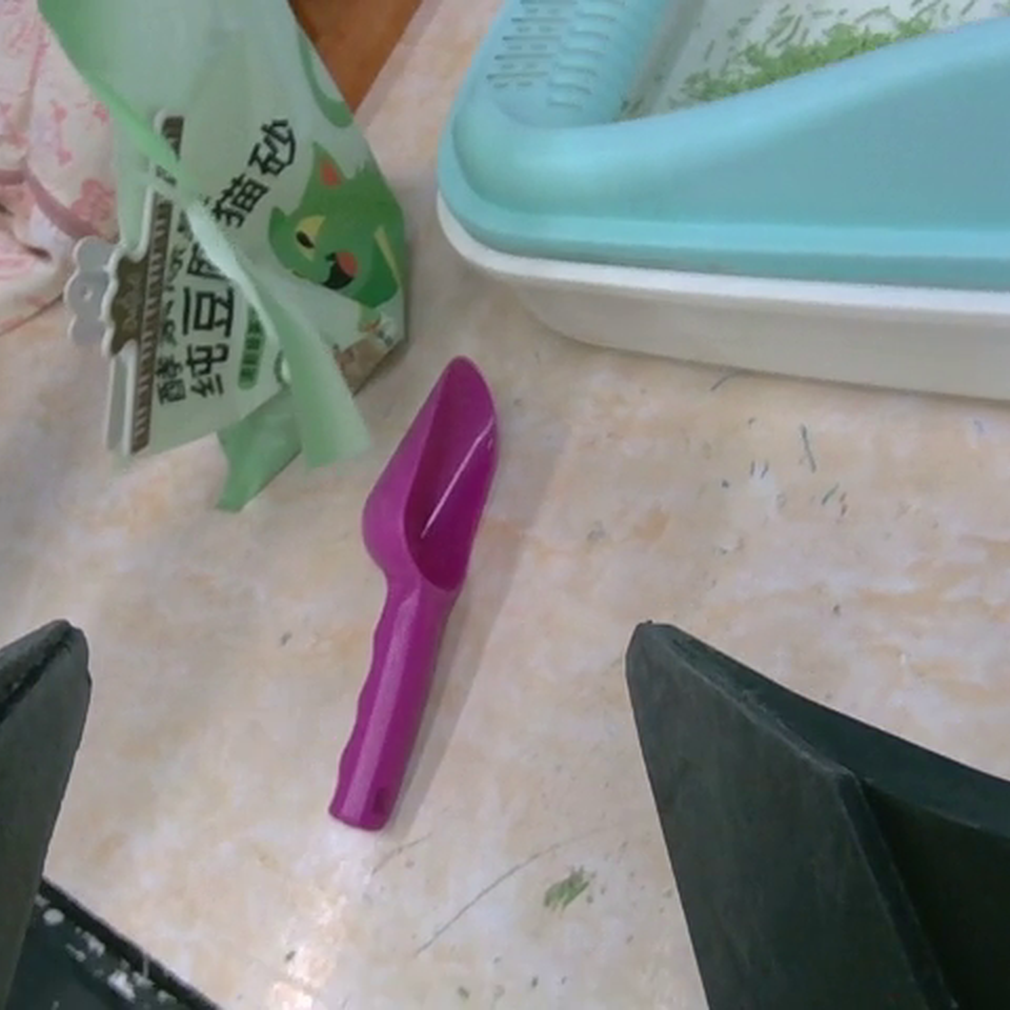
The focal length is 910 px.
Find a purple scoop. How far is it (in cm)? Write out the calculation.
Location: (428, 499)
Edges: (336, 816), (466, 359)
Size in pixels = sqrt((466 - 336)**2 + (816 - 359)**2) = 475 px
Real size ~ 23.2 cm
Distance from the camera = focal length * real size / size in pixels = 910 * 23.2 / 475 = 44.4 cm
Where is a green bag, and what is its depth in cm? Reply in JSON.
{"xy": [228, 173], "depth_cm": 38.6}
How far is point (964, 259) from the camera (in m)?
0.30
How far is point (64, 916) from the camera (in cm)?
46.5
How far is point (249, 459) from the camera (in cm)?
54.6
